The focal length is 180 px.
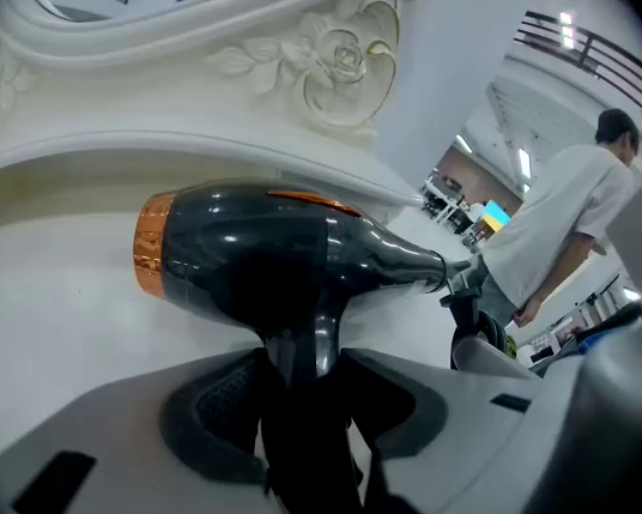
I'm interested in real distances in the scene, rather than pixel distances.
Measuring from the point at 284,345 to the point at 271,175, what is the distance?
4.76 inches

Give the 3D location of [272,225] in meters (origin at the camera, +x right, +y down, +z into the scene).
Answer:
(-0.020, -0.013, 0.074)

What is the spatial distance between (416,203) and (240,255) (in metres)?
0.214

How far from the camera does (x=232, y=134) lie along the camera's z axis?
109mm

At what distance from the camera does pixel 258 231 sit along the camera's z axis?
0.237ft

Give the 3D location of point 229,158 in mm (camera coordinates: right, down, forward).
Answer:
(-61, -68, 106)

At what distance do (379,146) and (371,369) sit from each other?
36.2cm

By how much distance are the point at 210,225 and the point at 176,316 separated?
7.3 centimetres

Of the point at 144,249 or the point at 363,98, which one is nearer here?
the point at 144,249

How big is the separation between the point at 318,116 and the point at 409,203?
157mm

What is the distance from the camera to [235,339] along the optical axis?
0.101 metres

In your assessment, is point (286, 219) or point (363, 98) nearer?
point (286, 219)

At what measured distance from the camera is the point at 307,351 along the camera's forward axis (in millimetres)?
76

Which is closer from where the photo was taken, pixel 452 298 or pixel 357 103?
pixel 452 298

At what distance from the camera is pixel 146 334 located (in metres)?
0.075

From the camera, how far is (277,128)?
165mm

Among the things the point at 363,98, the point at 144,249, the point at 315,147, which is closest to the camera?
the point at 144,249

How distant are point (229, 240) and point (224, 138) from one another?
8.3 centimetres

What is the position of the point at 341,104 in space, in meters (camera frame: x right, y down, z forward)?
(0.031, -0.197, 0.196)

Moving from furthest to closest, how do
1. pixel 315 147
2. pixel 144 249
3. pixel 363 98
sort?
pixel 363 98 → pixel 315 147 → pixel 144 249

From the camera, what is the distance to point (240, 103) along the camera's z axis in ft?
0.513

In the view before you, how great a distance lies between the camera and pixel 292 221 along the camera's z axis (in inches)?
3.01

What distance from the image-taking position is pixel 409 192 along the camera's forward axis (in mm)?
205
